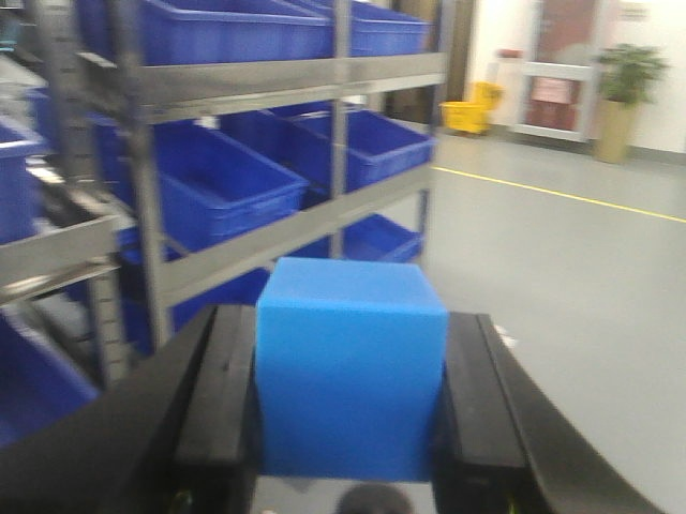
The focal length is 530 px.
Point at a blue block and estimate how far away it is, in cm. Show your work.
Pixel: (352, 391)
Edges: (346, 477), (355, 260)
Apparent size = √((355 − 346)² + (477 − 260)²) = 217 px
True size ≈ 4.1 cm
Depth = focal length × true size / apparent size = 530 × 4.1 / 217 = 10.0 cm
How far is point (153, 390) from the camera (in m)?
0.081
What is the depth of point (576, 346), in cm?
222.4
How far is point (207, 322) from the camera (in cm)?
10.5
